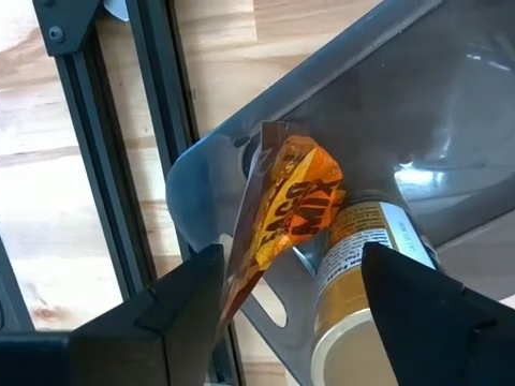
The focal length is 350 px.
Is the grey bin seen at (473, 118) left or right of the robot hand? Answer: Right
How far forward until the jaws are level with the grey bin seen at (473, 118), in cm? Answer: 9.6 centimetres
In the wrist camera, up or down from the end effector centerline, how far is the grey bin seen at (473, 118), in cm? Answer: Up 3.1 centimetres
